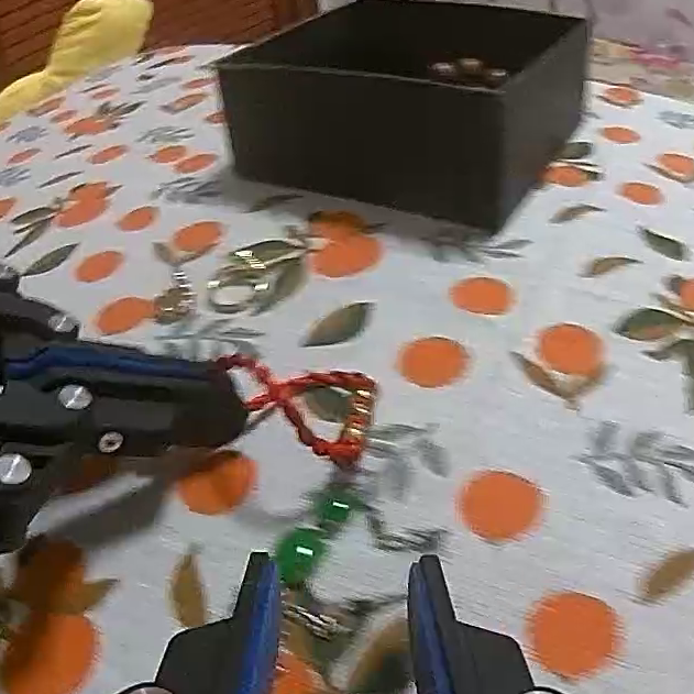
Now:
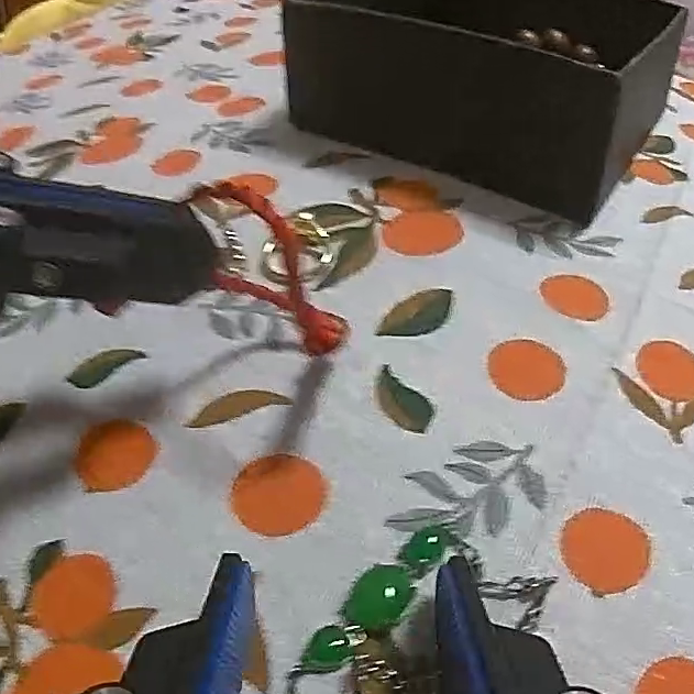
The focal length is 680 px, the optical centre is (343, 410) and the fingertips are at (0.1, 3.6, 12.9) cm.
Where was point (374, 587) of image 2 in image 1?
[292, 547]
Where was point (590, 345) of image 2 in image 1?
[494, 335]
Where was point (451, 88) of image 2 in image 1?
[363, 127]
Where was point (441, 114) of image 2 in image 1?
[359, 151]
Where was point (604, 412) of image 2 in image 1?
[504, 391]
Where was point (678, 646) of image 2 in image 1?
[569, 582]
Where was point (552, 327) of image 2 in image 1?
[460, 323]
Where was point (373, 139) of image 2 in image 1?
[306, 179]
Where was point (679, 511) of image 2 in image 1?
[572, 468]
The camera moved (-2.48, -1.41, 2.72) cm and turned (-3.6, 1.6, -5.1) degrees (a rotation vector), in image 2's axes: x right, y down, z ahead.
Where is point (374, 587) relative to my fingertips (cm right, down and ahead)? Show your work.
Match in image 1: (292, 547)
Lens distortion: small
Corrected for the turn = (292, 547) rotated by (3.6, -1.6, 5.1) degrees = (263, 498)
Disparity in x = 263 - 374 = -111 px
Pixels from centre = 263 - 343 = -80 px
Depth = (focal length * move right - pixels from centre * move ahead) / disparity = (680 * (-2.48) - (-80) * 2.72) / (-111) = (-1686.4 - (-217.6)) / (-111) = -1468.8 / (-111) = 13.2 cm
Right of the camera = (x - centre x) * depth / focal length = (374 - 343) * 13.2 / 680 = 0.6 cm
Down from the camera = (y - centre y) * depth / focal length = (587 - 410) * 13.2 / 680 = 3.4 cm
From the fingertips = (right, down, depth) - fingertips = (0.6, 3.4, 13.2) - (0.1, 3.6, 12.9) = (0.5, -0.2, 0.3) cm
Between the fingers? yes
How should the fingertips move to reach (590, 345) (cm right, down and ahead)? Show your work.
Match in image 1: (494, 335)
Lens distortion: too large to triangulate
Depth by eye: about 17.6 cm
Right of the camera: about 6.7 cm
Down from the camera: about -1.8 cm
From the fingertips = (right, down, depth) - fingertips = (6.7, -1.8, 17.6) - (0.1, 3.6, 12.9) = (6.6, -5.4, 4.7) cm
Between the fingers? no
